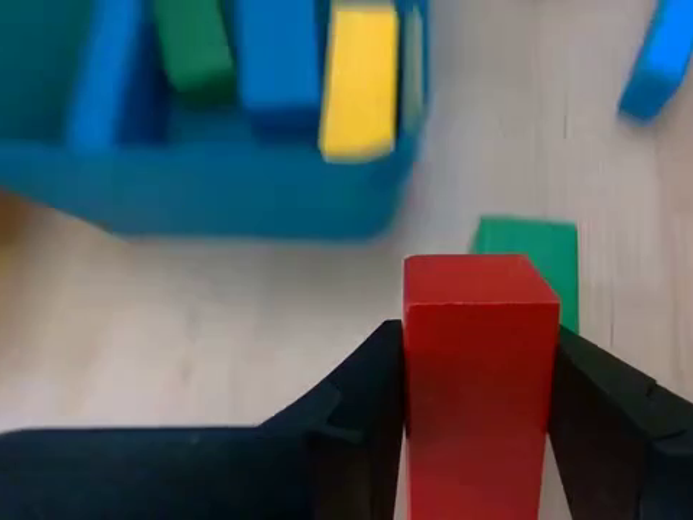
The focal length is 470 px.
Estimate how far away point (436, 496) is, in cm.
9.4
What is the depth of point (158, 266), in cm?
16.1
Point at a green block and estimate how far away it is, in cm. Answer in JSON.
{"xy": [199, 65], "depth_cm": 16.8}
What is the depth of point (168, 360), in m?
0.15
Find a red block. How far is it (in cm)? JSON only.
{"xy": [481, 304], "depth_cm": 8.2}
